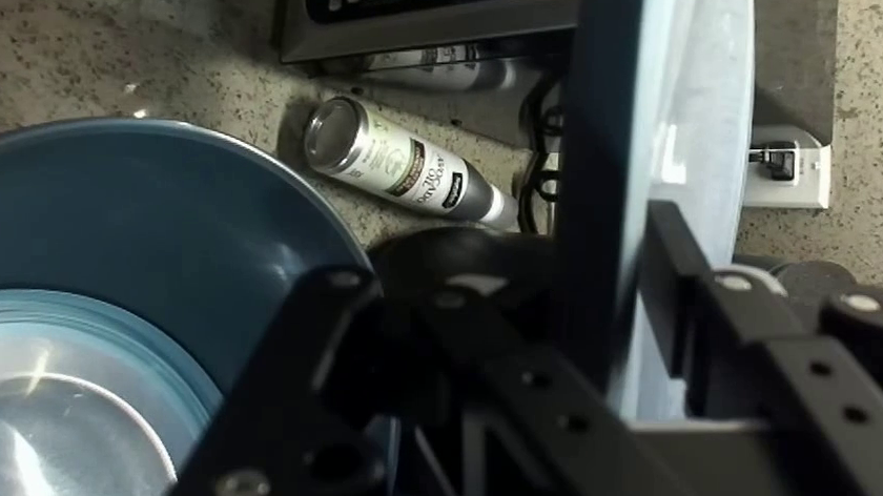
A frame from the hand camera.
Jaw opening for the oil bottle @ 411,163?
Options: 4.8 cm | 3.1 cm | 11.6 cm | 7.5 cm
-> 4.8 cm
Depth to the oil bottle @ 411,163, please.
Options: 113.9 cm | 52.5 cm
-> 52.5 cm
